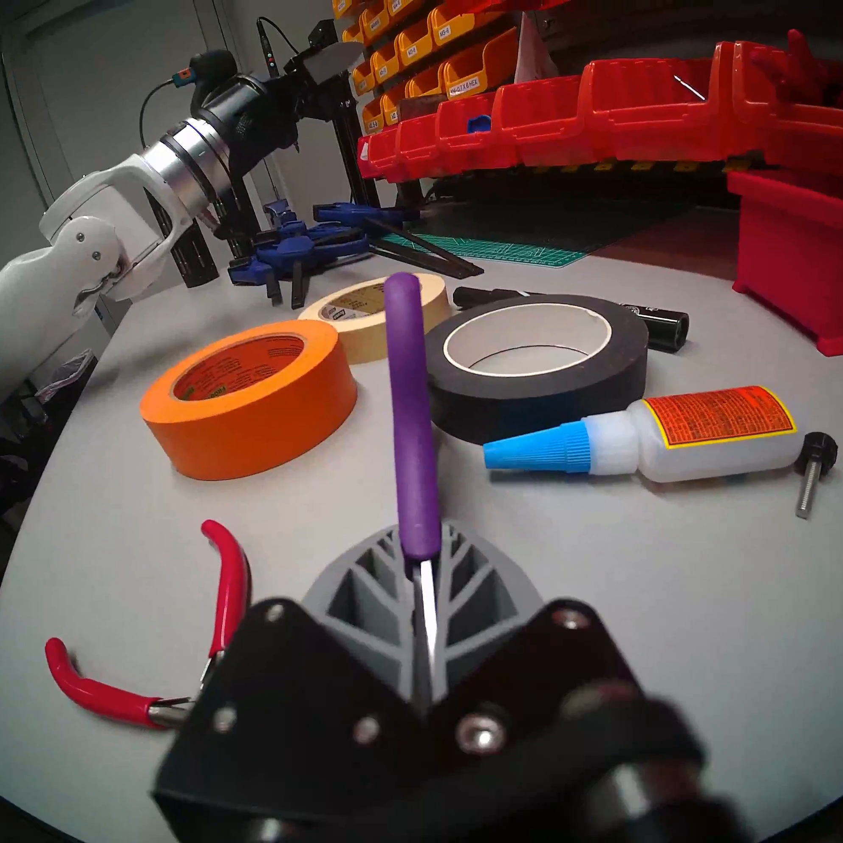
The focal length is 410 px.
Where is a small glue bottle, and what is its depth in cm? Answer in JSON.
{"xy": [728, 431], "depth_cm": 12.1}
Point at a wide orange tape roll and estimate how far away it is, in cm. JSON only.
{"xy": [259, 396], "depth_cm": 18.4}
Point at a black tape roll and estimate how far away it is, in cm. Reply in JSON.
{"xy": [479, 408], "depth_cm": 16.7}
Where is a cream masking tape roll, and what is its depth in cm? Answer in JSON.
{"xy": [361, 343], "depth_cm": 26.9}
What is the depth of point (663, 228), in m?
0.394
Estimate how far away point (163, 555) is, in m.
0.165
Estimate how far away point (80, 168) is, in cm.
161.3
